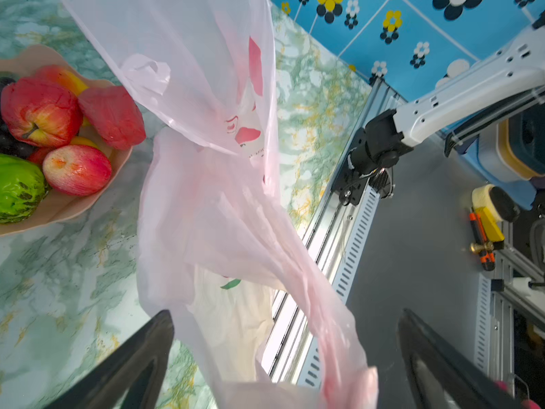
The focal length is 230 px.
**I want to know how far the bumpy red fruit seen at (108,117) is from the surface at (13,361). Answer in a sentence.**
A string stretched from the bumpy red fruit seen at (108,117) to the surface at (13,361) would measure 28.7 cm.

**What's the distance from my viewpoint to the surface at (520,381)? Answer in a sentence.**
The camera is separated from the surface at (520,381) by 50.2 cm.

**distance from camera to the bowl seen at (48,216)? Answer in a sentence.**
The estimated depth of the bowl seen at (48,216) from the camera is 29.6 cm.

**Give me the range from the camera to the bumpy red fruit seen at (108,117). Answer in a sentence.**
The estimated depth of the bumpy red fruit seen at (108,117) from the camera is 28.9 cm.

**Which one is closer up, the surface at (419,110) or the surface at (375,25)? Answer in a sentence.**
Comparing the surface at (419,110) with the surface at (375,25), the nearer to the camera is the surface at (419,110).

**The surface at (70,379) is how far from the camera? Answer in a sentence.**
The surface at (70,379) has a depth from the camera of 30.6 cm.

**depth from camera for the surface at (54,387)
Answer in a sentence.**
The distance from the camera to the surface at (54,387) comes out to 30.0 cm.

